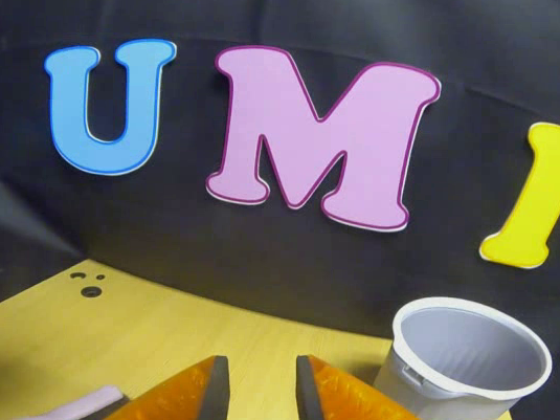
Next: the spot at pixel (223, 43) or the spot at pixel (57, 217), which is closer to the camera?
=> the spot at pixel (223, 43)
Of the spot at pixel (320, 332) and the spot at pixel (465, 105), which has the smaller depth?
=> the spot at pixel (465, 105)
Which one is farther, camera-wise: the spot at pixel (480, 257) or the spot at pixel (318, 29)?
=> the spot at pixel (480, 257)
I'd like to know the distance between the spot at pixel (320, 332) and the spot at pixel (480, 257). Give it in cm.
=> 34.2 centimetres
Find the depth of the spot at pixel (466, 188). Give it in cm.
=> 43.9 centimetres
